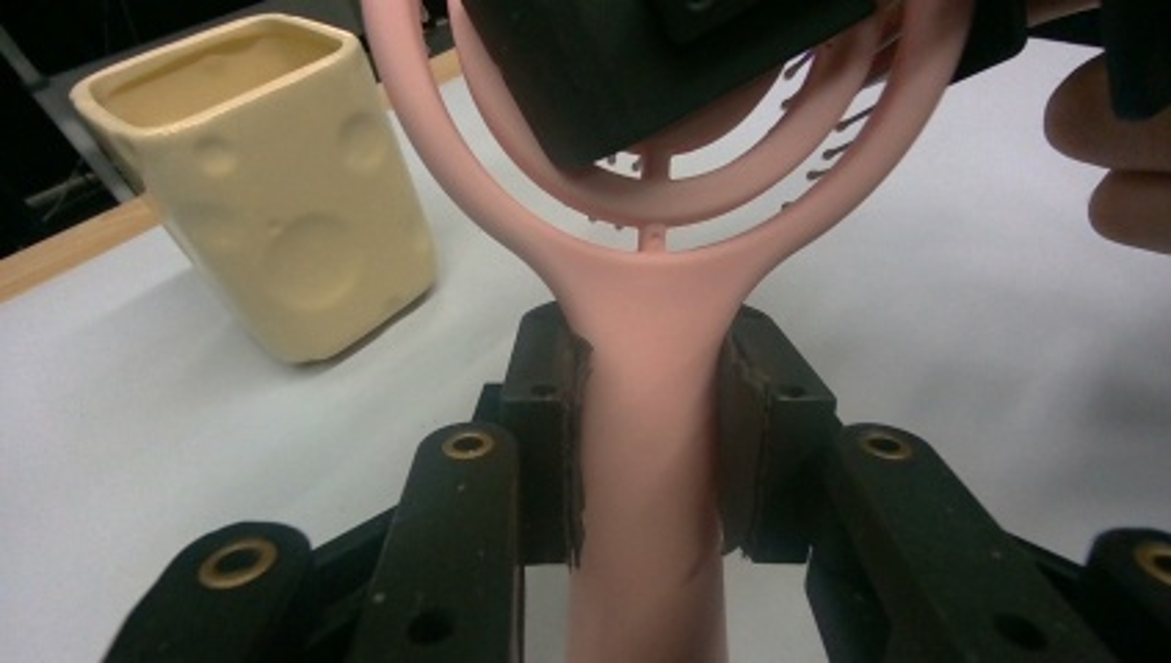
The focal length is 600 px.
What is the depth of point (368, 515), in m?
0.205
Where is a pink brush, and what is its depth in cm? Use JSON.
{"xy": [647, 299], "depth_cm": 7.7}
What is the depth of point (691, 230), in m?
0.285
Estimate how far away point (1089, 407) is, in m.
0.204
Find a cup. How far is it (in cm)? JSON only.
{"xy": [238, 117], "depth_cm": 18.3}
